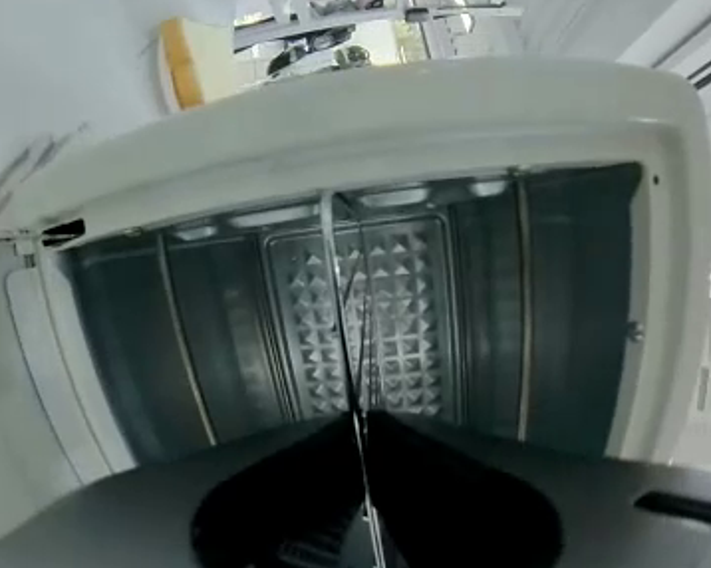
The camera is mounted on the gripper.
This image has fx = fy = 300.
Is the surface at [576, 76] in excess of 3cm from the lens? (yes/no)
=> yes
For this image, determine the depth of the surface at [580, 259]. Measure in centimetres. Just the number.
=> 10.2
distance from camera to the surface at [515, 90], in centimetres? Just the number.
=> 6.1
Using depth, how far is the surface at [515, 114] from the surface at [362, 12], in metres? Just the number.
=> 1.509
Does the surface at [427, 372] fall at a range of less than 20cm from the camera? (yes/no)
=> no
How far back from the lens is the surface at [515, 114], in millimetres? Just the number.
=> 64
